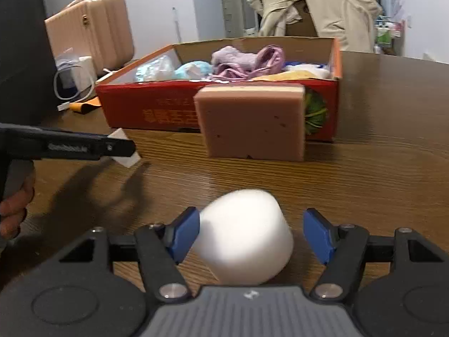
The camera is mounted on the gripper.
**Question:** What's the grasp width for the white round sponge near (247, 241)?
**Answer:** Maybe 0.049 metres.

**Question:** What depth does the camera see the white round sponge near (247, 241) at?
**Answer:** The camera is 0.123 metres from the white round sponge near (247, 241).

